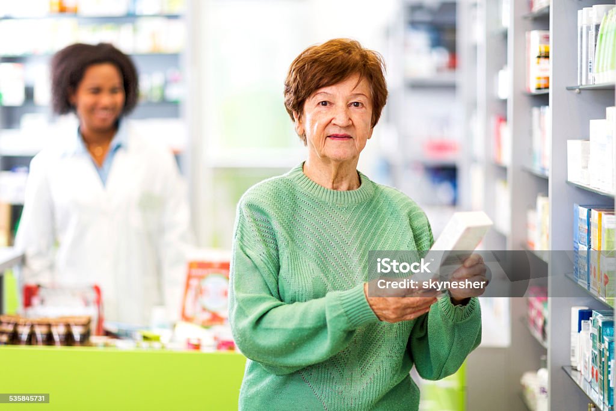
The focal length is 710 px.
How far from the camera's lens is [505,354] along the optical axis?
3268mm

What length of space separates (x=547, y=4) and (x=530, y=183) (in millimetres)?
926

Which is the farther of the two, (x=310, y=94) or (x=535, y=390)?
(x=535, y=390)

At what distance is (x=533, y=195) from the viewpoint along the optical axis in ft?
11.3

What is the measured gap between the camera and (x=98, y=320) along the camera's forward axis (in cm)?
291

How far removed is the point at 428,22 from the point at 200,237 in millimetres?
2813

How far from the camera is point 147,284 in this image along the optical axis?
11.4 ft

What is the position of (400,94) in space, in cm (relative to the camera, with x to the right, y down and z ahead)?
(83, -99, 632)

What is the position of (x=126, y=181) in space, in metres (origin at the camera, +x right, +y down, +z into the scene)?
(-0.87, -0.11, 3.39)

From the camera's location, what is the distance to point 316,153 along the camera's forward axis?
6.08 ft

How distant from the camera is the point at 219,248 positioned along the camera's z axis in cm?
636

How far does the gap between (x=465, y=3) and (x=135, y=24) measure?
2550mm

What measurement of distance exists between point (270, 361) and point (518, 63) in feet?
7.23

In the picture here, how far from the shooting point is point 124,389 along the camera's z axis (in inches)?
96.0

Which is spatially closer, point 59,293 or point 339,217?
point 339,217

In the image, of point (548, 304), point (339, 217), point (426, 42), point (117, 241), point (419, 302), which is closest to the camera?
point (419, 302)

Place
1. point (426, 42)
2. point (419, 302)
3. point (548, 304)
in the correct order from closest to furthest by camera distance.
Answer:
point (419, 302)
point (548, 304)
point (426, 42)

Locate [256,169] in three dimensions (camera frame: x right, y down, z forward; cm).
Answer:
(-45, -31, 618)

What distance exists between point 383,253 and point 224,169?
4.46 metres

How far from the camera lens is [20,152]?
5551mm

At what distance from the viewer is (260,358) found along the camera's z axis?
1.70m

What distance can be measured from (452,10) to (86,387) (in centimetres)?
500
